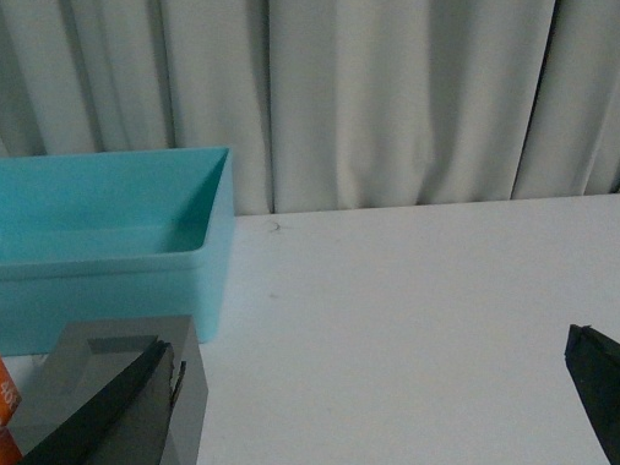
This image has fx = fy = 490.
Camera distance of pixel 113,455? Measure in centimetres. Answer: The estimated depth of pixel 113,455 from the camera is 7 cm.
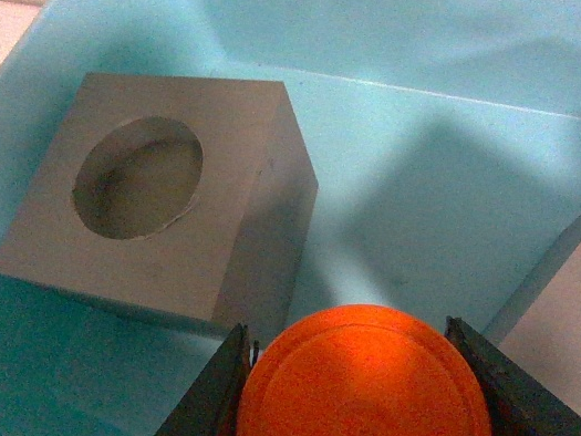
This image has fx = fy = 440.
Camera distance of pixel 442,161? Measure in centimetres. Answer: The estimated depth of pixel 442,161 from the camera is 23 cm.
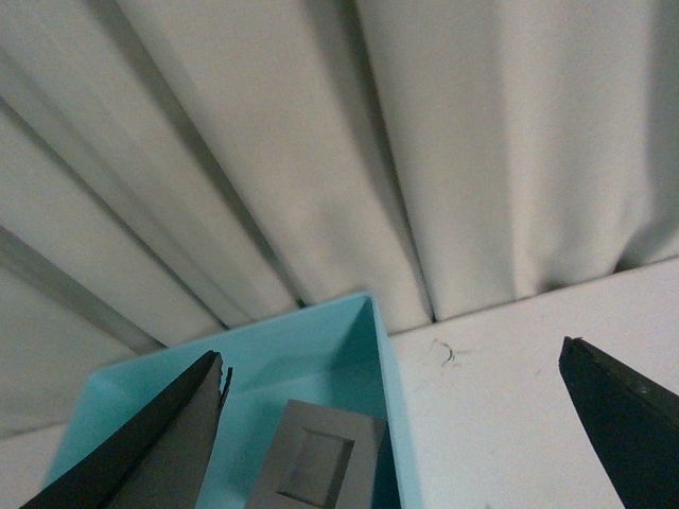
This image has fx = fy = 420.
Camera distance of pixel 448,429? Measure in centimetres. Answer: The estimated depth of pixel 448,429 from the camera is 37 cm.
